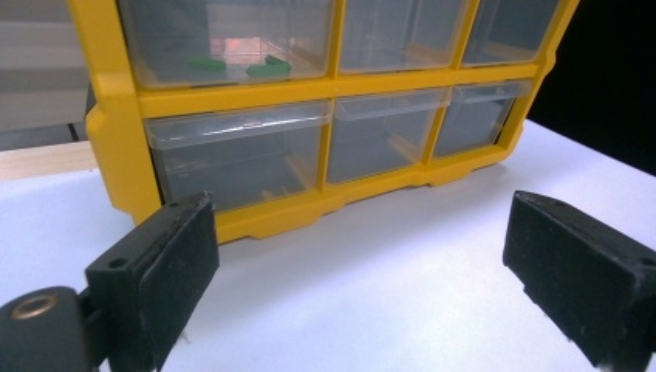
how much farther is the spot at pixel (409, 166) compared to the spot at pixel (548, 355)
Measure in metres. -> approx. 0.119 m
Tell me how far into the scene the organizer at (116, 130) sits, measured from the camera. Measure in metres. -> approx. 0.169 m
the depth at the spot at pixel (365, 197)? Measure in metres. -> approx. 0.321 m
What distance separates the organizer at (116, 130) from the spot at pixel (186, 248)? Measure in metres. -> approx. 0.125 m
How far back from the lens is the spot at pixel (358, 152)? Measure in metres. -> approx. 0.287 m
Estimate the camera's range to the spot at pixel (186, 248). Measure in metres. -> approx. 0.078 m
